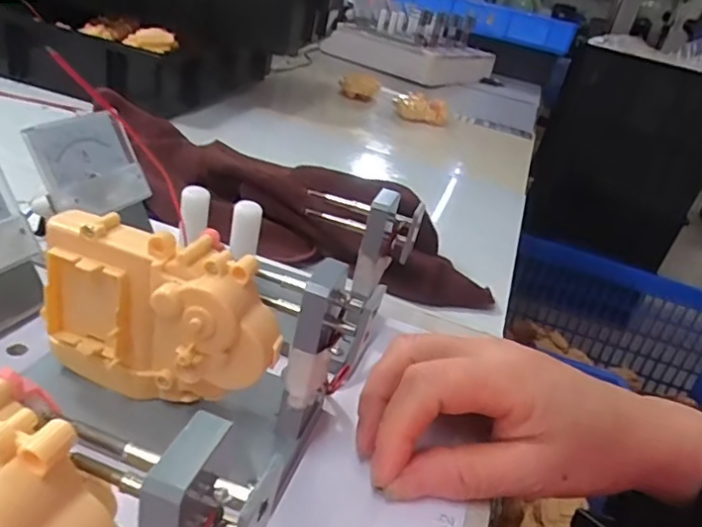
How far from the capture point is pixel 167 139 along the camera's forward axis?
629 millimetres

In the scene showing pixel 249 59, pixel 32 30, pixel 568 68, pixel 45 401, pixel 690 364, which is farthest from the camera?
pixel 568 68

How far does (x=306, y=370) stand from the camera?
0.232 metres

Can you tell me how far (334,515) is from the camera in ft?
0.755

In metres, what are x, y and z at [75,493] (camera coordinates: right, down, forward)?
(-0.065, 0.055, 0.140)

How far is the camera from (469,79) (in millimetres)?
1577

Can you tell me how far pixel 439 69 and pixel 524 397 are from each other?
4.329ft

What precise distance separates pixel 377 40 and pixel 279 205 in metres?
1.037

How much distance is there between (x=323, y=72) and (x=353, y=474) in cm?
128.2

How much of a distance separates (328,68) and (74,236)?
4.297 feet

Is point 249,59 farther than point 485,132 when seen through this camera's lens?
No

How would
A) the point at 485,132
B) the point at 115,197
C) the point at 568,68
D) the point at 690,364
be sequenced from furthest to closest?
the point at 568,68 > the point at 690,364 > the point at 485,132 > the point at 115,197

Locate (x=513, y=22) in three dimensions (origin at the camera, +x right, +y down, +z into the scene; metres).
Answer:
(0.559, -0.830, 2.028)

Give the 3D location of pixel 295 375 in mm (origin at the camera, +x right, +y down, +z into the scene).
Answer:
(-22, 44, 233)

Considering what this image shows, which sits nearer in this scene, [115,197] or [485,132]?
[115,197]

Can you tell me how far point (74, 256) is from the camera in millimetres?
226

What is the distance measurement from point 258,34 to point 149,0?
16.6cm

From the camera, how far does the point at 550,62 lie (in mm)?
2194

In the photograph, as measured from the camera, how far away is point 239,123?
0.860m

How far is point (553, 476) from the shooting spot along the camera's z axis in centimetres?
24.3

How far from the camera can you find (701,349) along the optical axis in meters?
1.629

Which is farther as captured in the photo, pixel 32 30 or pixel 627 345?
pixel 627 345

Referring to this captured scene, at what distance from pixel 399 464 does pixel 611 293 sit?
1621 mm
